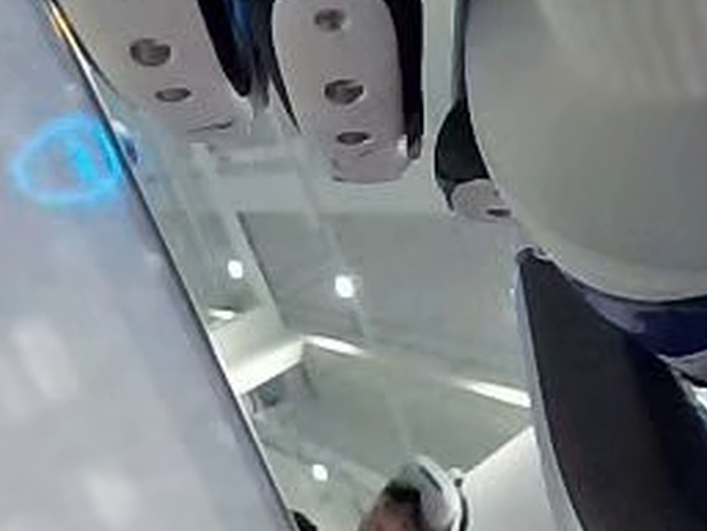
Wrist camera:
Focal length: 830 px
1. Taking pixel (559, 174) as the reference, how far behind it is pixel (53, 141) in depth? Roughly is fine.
17 in
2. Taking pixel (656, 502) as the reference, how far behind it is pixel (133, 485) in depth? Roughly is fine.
15 in
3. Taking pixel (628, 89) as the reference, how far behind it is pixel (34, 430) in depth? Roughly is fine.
17 in
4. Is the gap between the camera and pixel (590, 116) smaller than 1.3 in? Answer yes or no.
No
